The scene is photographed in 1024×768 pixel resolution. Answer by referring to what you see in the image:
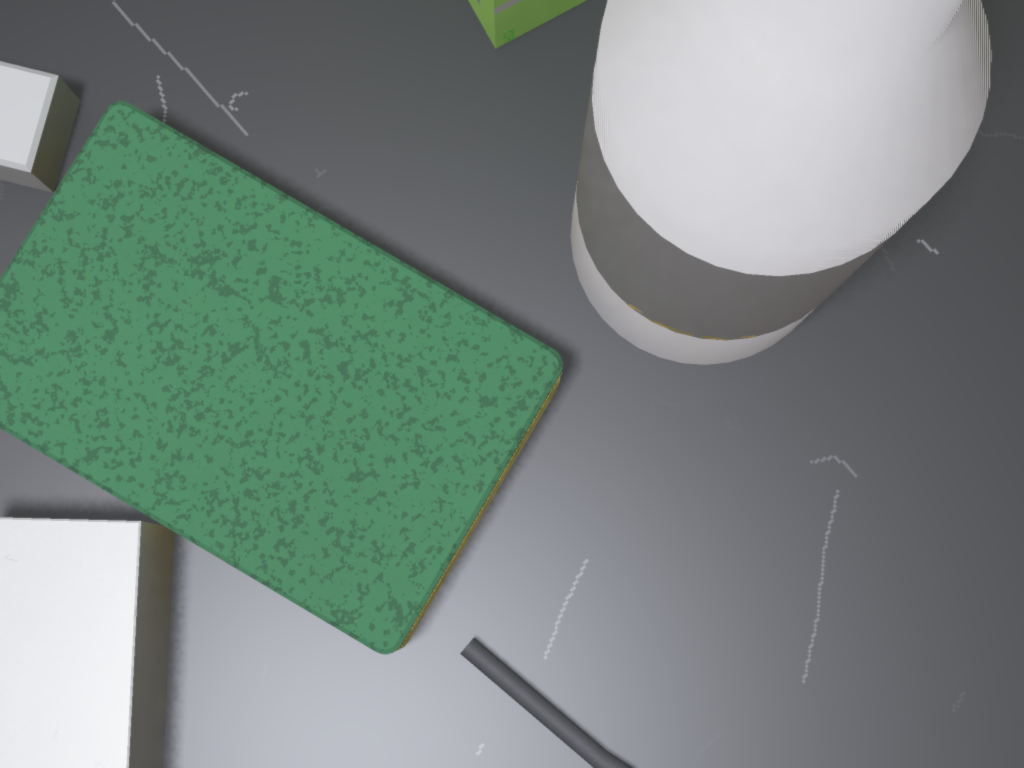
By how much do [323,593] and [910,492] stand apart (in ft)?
0.440

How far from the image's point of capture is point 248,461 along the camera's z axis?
0.376m

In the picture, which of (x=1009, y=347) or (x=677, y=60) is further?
(x=1009, y=347)

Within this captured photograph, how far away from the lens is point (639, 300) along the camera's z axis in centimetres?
35.8

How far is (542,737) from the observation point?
40.1cm

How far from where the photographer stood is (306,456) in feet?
1.235

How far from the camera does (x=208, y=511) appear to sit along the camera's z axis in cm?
37.5

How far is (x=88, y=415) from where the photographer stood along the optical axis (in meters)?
0.378

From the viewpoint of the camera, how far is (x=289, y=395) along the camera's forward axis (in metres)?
0.378

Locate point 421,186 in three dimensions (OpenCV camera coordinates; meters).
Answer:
(-0.021, -0.045, 0.415)

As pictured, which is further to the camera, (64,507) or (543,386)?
(64,507)

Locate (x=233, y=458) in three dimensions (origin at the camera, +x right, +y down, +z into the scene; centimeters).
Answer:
(-5.8, 1.5, 37.7)

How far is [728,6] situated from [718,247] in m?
0.055

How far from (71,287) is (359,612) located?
91mm

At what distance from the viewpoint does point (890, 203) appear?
26.7 centimetres

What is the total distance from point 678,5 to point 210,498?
170 mm

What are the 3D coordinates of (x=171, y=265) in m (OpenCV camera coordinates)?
(-0.072, -0.025, 0.381)

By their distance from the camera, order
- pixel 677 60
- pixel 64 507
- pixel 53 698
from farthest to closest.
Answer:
pixel 64 507 > pixel 53 698 > pixel 677 60

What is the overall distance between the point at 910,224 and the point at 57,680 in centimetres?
21.2

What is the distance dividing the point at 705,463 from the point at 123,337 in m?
0.131

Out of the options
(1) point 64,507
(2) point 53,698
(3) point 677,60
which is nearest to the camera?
(3) point 677,60

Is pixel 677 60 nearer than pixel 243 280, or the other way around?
pixel 677 60

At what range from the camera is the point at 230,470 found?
0.376m
